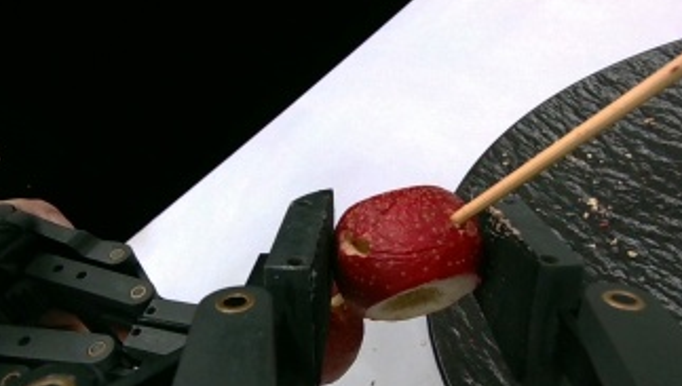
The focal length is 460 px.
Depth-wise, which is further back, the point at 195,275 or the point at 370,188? the point at 195,275
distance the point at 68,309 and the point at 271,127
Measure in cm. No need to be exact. about 31 centimetres
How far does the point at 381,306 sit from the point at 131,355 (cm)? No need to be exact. about 10 centimetres
